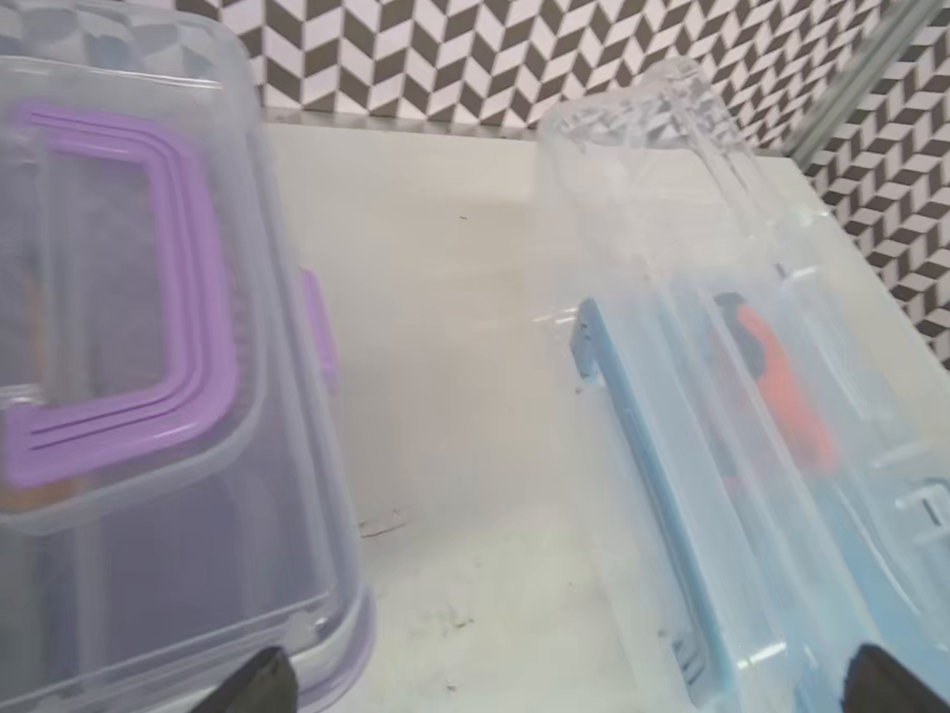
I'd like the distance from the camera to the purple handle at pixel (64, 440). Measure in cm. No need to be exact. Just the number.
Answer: 14
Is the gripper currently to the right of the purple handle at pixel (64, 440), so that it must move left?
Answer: yes
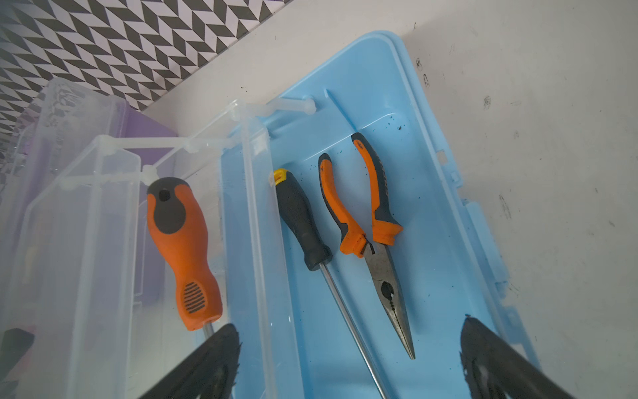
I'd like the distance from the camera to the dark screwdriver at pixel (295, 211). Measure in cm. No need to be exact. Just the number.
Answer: 20
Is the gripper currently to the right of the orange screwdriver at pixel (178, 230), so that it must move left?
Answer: yes
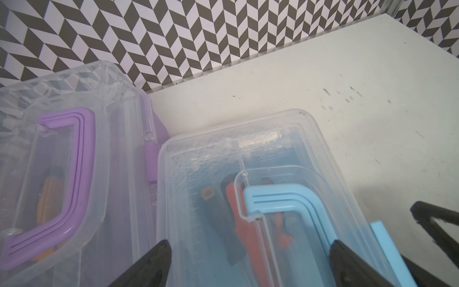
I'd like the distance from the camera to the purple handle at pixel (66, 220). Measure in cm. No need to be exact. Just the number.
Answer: 11
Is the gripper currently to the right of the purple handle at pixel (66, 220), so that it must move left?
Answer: yes
